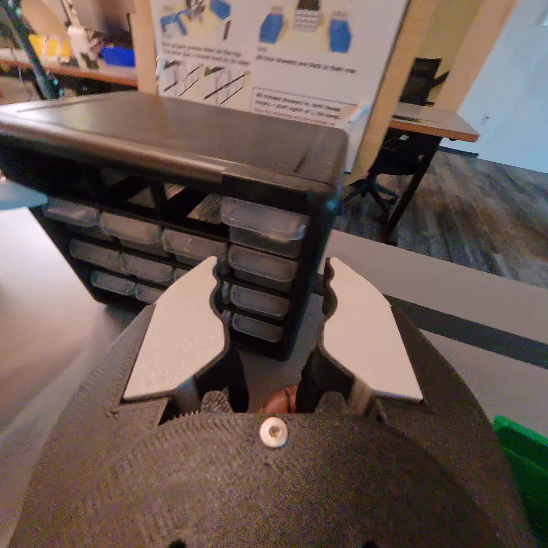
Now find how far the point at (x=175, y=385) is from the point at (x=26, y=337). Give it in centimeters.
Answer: Approx. 33.7 cm
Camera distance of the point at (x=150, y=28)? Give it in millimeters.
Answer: Approx. 284 mm
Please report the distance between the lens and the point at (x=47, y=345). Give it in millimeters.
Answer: Approx. 266 mm
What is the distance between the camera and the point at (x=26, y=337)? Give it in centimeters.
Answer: Approx. 26.9 cm
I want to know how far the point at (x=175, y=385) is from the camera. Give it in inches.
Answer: Approx. 2.5 in
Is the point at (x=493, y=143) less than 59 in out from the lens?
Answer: No
